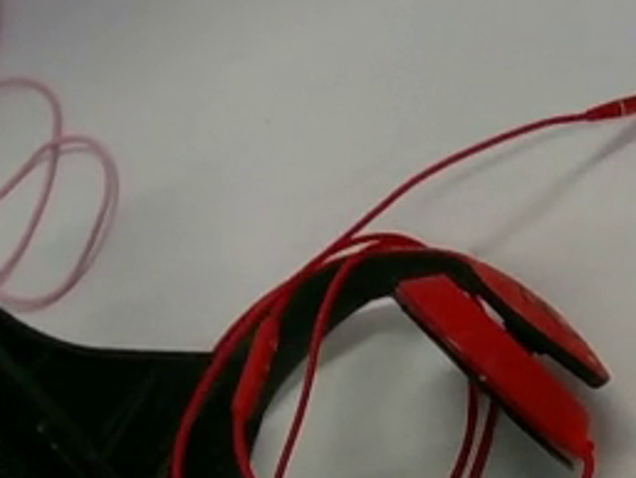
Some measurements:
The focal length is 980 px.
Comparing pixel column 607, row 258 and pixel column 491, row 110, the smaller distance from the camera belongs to pixel column 607, row 258.
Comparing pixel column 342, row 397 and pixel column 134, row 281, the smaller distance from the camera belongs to pixel column 342, row 397.
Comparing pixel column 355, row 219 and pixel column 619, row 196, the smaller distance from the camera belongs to pixel column 619, row 196.
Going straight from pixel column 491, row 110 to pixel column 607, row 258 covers 93 mm.
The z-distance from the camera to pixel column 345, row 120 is 481 mm.
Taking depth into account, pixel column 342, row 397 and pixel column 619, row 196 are 139 mm apart.
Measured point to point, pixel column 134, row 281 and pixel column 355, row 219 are 136 mm apart.
